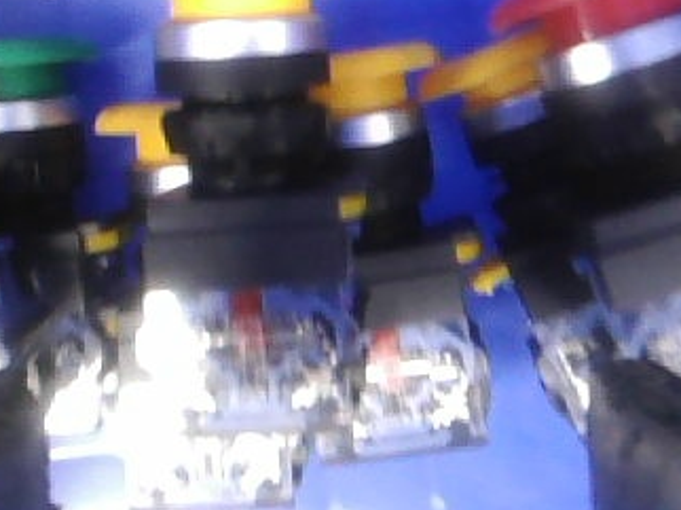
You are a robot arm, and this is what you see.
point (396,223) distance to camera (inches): 7.7
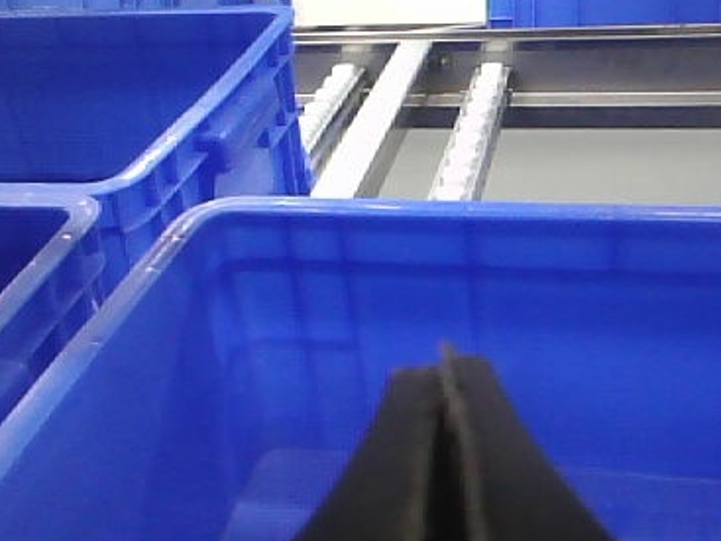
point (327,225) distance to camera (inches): 19.0
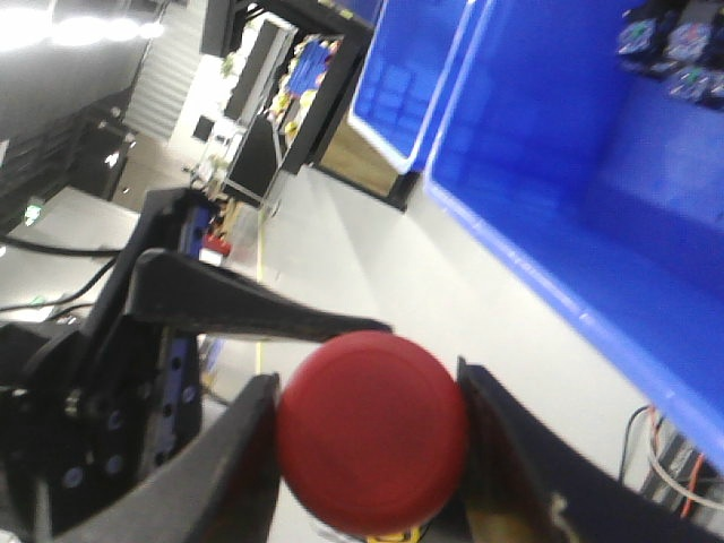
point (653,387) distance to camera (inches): 8.7
